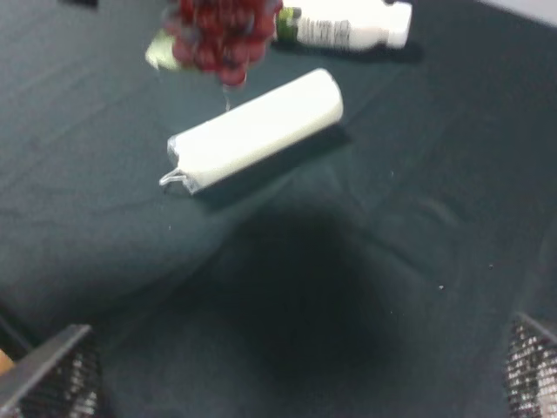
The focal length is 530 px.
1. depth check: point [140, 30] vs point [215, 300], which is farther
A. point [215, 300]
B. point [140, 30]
B
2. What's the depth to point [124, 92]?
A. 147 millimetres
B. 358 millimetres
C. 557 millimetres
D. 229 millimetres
C
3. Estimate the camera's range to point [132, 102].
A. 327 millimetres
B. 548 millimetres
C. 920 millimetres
B
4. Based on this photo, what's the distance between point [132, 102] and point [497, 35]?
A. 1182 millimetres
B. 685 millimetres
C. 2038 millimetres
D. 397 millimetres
D
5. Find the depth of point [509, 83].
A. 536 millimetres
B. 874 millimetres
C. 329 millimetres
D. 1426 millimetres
A
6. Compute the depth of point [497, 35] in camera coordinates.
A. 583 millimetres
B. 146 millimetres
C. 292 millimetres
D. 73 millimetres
A
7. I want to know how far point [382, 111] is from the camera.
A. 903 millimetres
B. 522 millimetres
B
